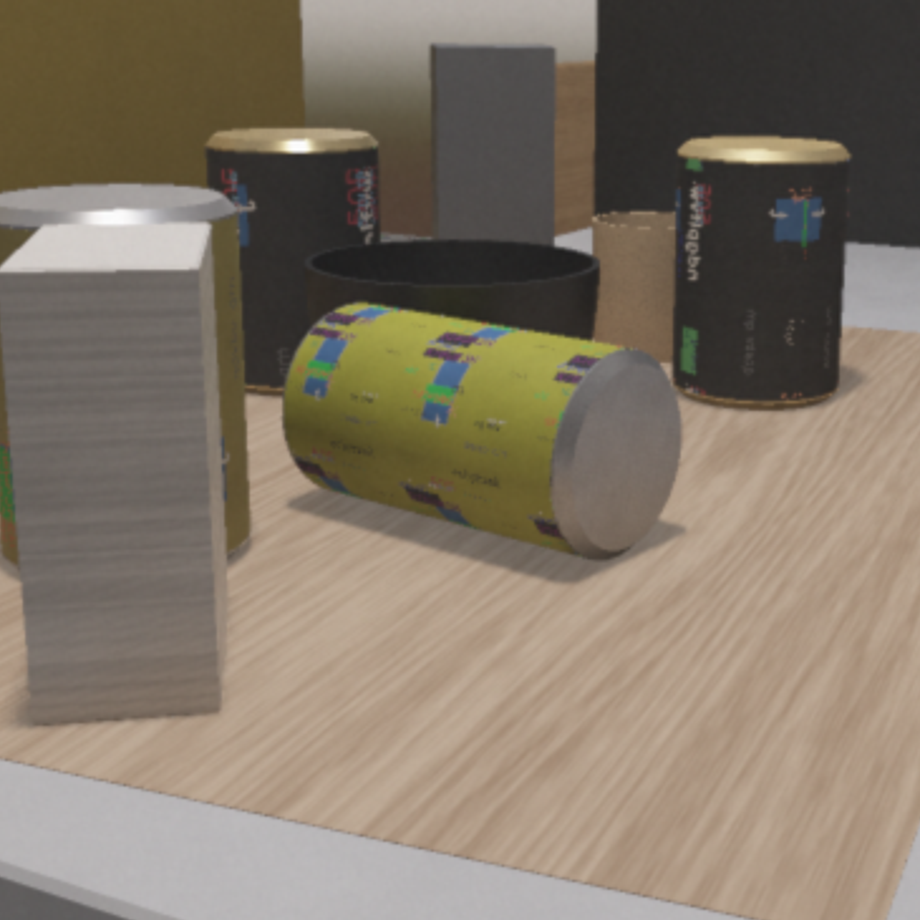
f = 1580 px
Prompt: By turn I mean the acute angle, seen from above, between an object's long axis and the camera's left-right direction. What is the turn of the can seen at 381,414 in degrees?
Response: 41°

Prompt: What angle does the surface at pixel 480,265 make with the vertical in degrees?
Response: 4°

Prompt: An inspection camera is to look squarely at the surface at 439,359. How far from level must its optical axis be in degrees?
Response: 52°

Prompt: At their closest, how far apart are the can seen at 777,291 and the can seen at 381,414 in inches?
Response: 5.7 inches

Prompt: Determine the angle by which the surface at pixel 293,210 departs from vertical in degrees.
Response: 0°

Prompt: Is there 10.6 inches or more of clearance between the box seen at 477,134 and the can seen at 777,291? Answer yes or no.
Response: no

